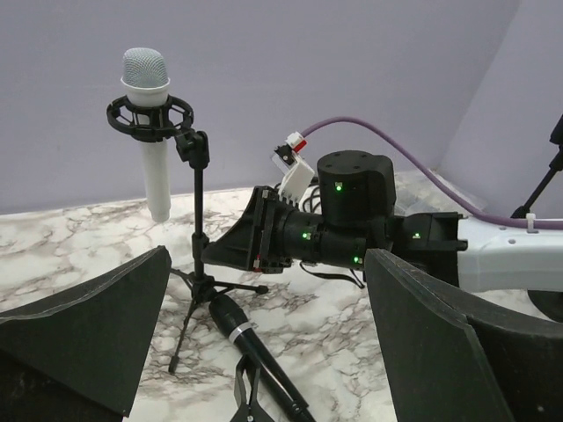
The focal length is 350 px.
With a gradient filter shading the upper part of the frame, which of the white microphone at (145, 79) or the mic at (231, 321) receives heavier shading? -> the white microphone
From the camera's point of view, which way should the gripper move to reach the mic at (231, 321), left or right? -> left
If the white microphone at (145, 79) gets towed away from the middle of the image, which side goes first, left or right? -> left
The white microphone at (145, 79) is not as close as the mic at (231, 321) to which side edge of the photo, right or left? -> right
